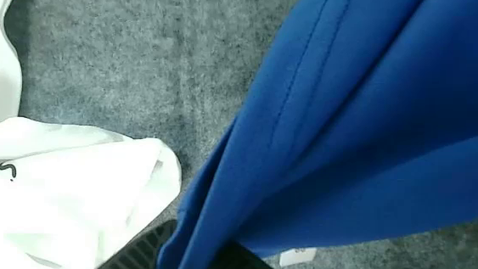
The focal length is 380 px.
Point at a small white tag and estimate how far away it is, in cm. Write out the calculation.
Position in the image: (289, 259)
Endpoints: (280, 259), (315, 252)
Size in pixels = sqrt((315 - 280)^2 + (259 - 252)^2) = 36 px
Real size ≈ 1.9 cm
Distance from the camera = focal length * real size / size in pixels = 380 * 1.9 / 36 = 20.1 cm
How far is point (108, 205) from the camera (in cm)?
19.7
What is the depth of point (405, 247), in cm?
20.6
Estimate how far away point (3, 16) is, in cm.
20.0
